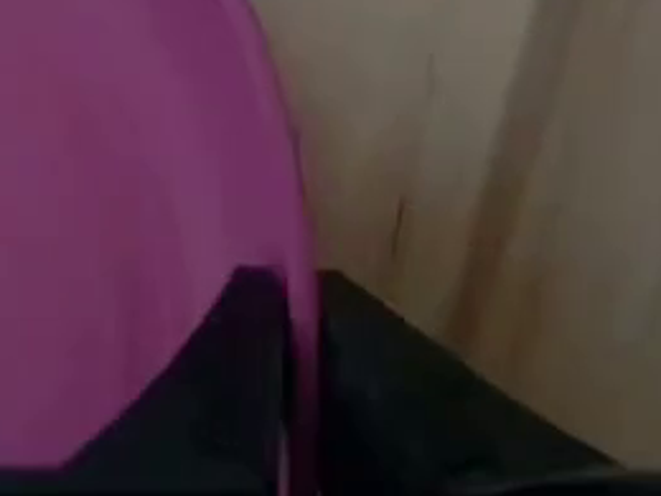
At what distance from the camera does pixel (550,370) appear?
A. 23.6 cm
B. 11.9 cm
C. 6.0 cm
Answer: B.
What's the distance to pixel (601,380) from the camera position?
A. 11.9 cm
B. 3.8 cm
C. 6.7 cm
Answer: A.
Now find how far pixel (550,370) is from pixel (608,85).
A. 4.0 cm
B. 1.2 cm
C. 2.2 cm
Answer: A.
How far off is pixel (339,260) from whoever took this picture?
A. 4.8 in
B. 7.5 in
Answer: A.
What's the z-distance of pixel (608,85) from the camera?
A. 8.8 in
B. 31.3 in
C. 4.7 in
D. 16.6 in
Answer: C.
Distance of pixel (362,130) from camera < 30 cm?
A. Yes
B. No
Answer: A.
